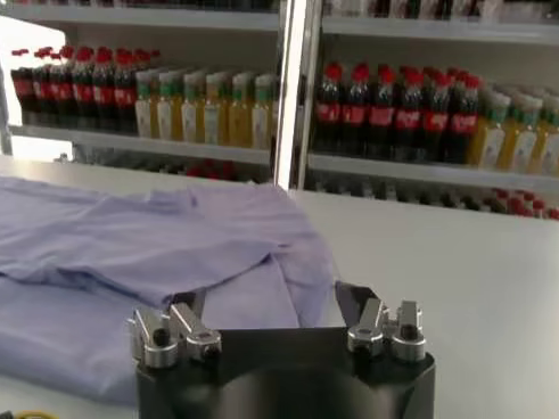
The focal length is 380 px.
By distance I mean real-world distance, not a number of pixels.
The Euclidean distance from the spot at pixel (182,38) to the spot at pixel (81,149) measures 22.6 inches.
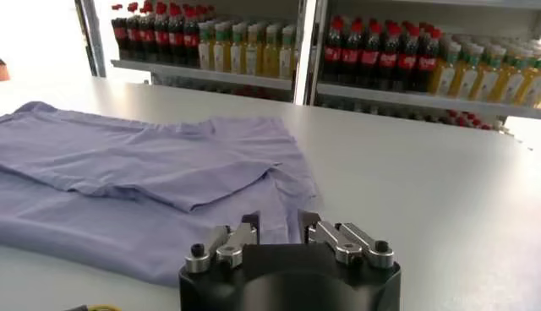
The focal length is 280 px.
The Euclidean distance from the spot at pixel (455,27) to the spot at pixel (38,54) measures 114.5 inches.
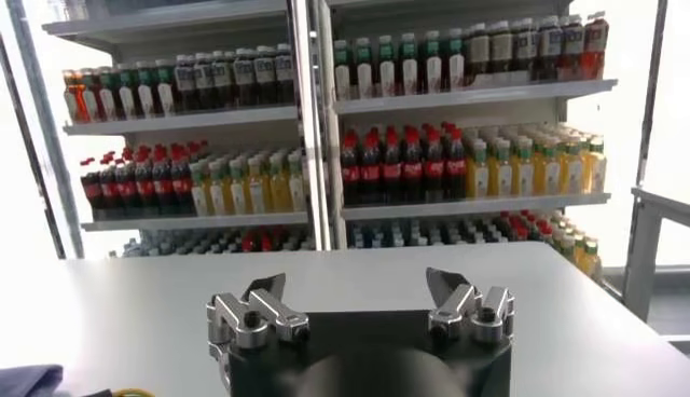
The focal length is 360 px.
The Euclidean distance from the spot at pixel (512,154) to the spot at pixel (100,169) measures 58.2 inches.
